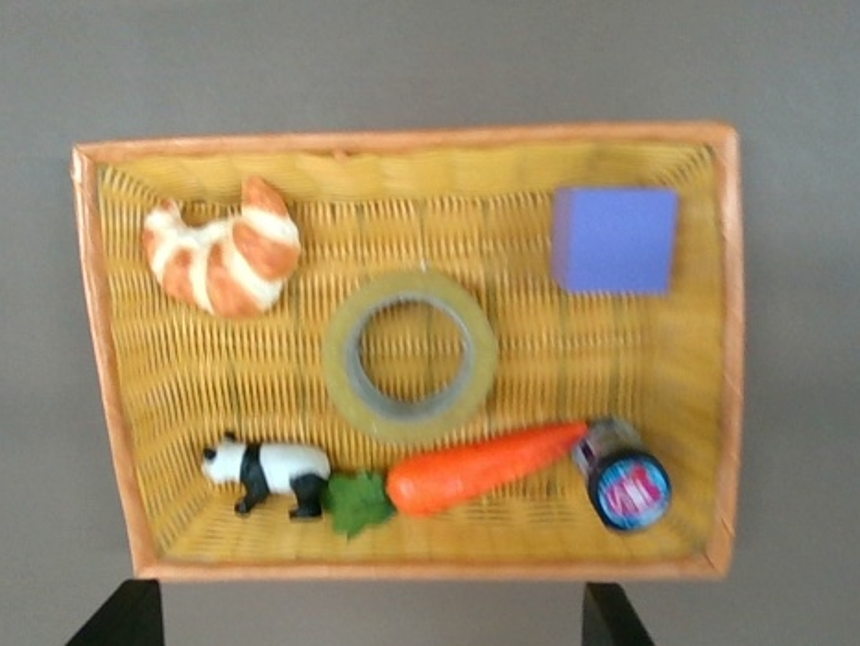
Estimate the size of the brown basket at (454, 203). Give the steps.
True size: about 39.5 cm
Edges: (98, 365), (742, 347)
Size in pixels = sqrt((742 - 98)^2 + (365 - 347)^2) = 644 px
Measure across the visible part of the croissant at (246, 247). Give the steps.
True size: about 9.6 cm
Edges: (154, 274), (298, 233)
Size in pixels = sqrt((298 - 154)^2 + (274 - 233)^2) = 150 px
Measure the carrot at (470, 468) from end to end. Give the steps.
True size: about 14.1 cm
Edges: (388, 496), (586, 430)
Size in pixels = sqrt((586 - 388)^2 + (496 - 430)^2) = 209 px
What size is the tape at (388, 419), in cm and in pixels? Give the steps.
True size: about 11.0 cm
Edges: (340, 408), (479, 304)
Size in pixels = sqrt((479 - 340)^2 + (408 - 304)^2) = 174 px
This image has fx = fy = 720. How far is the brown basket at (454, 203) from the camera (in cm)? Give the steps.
Depth = focal length * true size / size in pixels = 720 * 39.5 / 644 = 44.2 cm
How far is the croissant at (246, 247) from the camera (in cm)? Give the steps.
Depth = focal length * true size / size in pixels = 720 * 9.6 / 150 = 46.1 cm
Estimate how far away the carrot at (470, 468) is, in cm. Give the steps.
Depth = focal length * true size / size in pixels = 720 * 14.1 / 209 = 48.6 cm
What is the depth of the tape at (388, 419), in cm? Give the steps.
Depth = focal length * true size / size in pixels = 720 * 11.0 / 174 = 45.5 cm
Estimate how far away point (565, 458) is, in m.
0.502
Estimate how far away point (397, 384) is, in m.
0.506
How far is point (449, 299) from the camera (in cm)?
44.5
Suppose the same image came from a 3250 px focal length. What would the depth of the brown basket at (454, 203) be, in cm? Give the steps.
Depth = focal length * true size / size in pixels = 3250 * 39.5 / 644 = 199.3 cm
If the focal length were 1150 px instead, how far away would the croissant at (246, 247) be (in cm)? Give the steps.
Depth = focal length * true size / size in pixels = 1150 * 9.6 / 150 = 73.6 cm
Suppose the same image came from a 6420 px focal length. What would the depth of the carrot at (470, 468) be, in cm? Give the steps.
Depth = focal length * true size / size in pixels = 6420 * 14.1 / 209 = 433.1 cm
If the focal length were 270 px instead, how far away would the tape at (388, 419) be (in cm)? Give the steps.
Depth = focal length * true size / size in pixels = 270 * 11.0 / 174 = 17.1 cm
